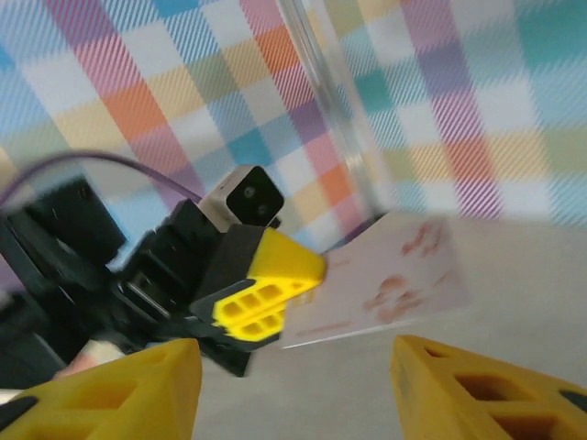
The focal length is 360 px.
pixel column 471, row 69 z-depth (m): 0.603
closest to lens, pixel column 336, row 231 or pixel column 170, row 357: pixel column 170, row 357
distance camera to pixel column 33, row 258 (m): 0.222
